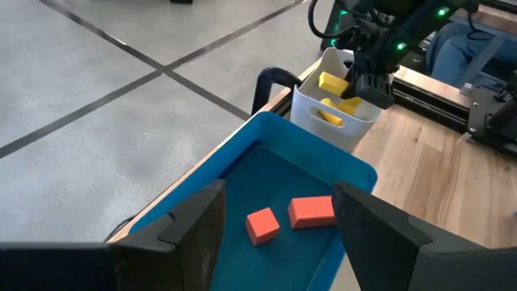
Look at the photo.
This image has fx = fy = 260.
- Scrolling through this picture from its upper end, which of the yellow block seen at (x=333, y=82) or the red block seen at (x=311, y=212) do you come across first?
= the yellow block
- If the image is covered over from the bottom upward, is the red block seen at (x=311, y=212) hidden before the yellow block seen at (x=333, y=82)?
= yes
